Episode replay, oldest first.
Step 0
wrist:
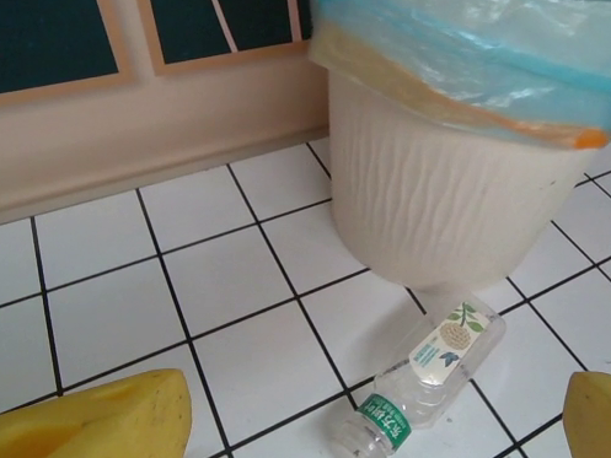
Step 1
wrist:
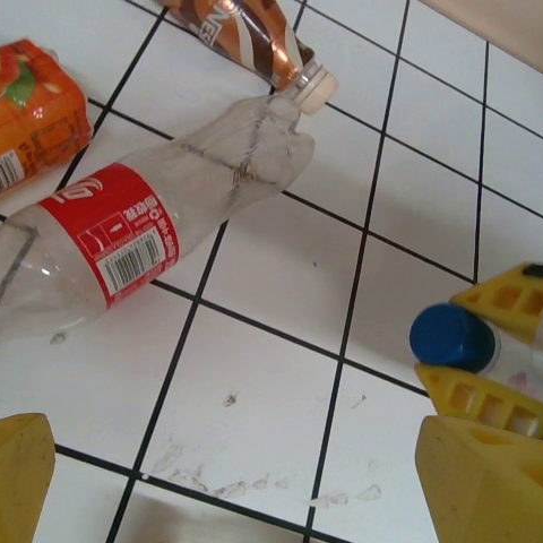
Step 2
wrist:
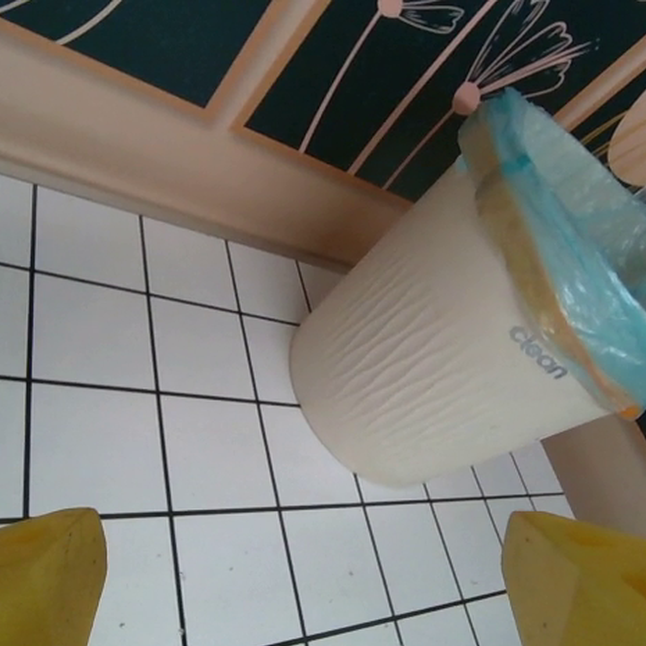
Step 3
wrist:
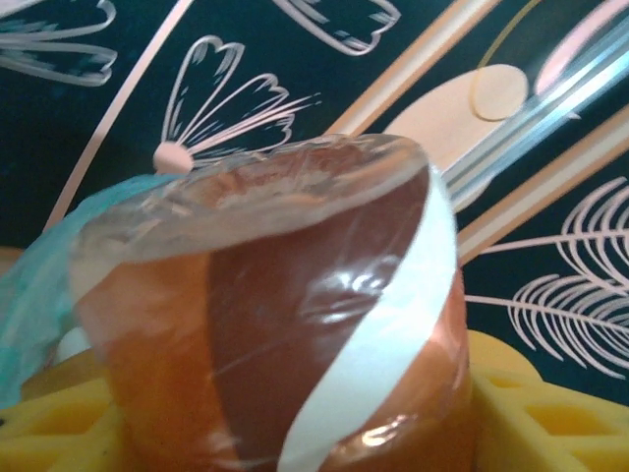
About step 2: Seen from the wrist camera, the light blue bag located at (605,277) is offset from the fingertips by 19 cm to the right.
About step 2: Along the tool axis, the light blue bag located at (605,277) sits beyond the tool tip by 25 cm.
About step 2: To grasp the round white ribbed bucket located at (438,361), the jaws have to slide right.
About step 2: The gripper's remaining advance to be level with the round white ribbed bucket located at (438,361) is 31 cm.
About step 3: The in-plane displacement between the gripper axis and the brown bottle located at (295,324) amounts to 0 cm to the left and 4 cm up.
